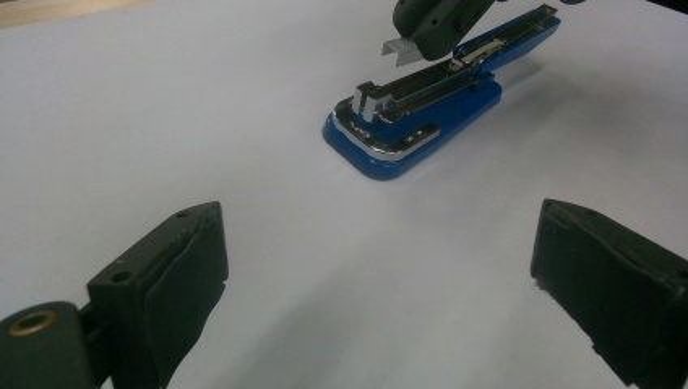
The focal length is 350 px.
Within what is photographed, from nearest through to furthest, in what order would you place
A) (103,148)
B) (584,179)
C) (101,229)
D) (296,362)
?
(296,362) → (101,229) → (103,148) → (584,179)

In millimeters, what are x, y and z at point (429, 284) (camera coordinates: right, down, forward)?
(39, 41, 162)

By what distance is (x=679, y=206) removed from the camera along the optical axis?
21.0 cm

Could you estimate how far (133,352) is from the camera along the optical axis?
0.202 feet

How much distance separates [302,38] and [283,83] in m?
0.066

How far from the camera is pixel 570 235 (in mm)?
76

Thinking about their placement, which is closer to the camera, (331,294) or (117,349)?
(117,349)

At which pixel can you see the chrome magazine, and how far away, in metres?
(422, 86), 0.207 metres

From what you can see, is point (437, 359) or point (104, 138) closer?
point (437, 359)

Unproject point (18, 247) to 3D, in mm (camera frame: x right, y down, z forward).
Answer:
(-143, 23, 153)

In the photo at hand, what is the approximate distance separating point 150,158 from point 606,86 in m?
0.346

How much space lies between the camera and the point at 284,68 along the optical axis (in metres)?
0.259

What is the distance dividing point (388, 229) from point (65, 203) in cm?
15.8

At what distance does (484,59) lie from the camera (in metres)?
0.235

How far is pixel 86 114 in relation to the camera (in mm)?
209

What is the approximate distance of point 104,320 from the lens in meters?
0.060

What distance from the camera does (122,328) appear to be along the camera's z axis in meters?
0.060

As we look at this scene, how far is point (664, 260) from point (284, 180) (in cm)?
15.8
